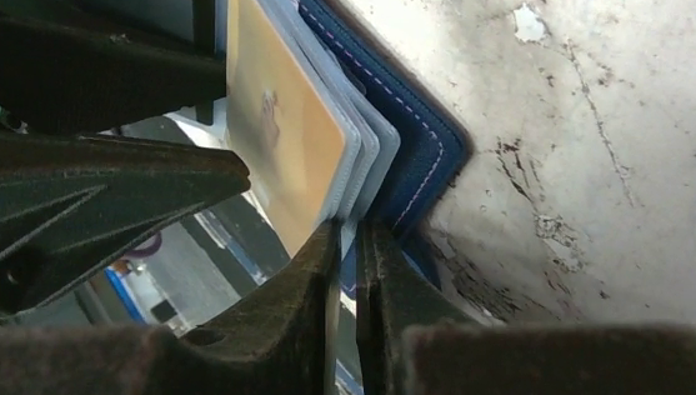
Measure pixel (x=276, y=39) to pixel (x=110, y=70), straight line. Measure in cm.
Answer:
About 6.4 centimetres
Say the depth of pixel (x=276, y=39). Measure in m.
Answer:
About 0.124 metres
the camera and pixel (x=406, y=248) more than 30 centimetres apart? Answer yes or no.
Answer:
No
